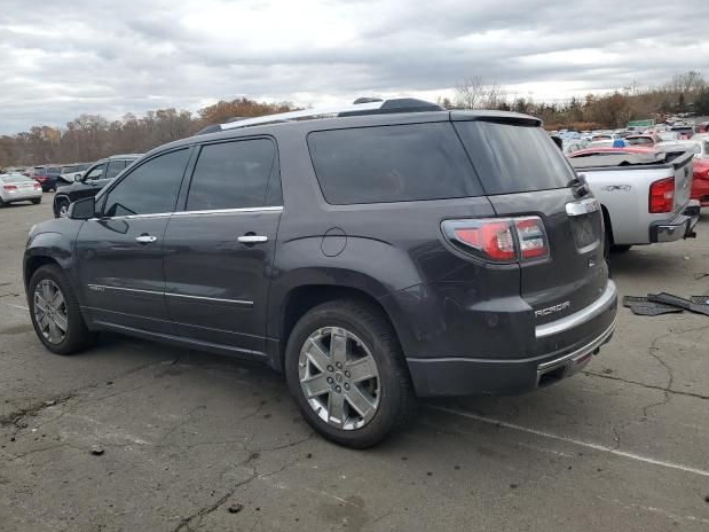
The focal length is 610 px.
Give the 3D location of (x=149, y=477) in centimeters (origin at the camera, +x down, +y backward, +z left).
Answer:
(113, -327, 110)

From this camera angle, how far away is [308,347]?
3.54 m

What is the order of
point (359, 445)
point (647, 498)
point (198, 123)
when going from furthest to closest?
point (198, 123) > point (359, 445) > point (647, 498)

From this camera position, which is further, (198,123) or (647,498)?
(198,123)

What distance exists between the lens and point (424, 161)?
3.24 m

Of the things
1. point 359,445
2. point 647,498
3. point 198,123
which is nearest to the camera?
point 647,498

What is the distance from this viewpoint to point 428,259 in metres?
3.04

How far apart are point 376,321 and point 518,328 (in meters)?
0.75

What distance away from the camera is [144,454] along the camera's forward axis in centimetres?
353

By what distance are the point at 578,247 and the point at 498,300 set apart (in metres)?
0.71

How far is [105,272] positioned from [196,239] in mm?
1160

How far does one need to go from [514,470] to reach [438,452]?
44 cm

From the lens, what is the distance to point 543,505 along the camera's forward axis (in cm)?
289

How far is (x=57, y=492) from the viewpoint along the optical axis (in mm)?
3158

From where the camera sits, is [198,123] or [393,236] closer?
[393,236]

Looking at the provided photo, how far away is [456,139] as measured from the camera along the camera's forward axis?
322 centimetres

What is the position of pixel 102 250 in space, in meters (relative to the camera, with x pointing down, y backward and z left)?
(-0.12, -4.76, 1.96)

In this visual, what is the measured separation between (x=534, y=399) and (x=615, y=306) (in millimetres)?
860

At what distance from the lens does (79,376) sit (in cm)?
484

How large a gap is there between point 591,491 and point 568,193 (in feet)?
5.24

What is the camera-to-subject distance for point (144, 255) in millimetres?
4417

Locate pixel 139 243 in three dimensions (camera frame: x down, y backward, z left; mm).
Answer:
(-163, -4452, 1571)

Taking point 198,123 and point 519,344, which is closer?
point 519,344
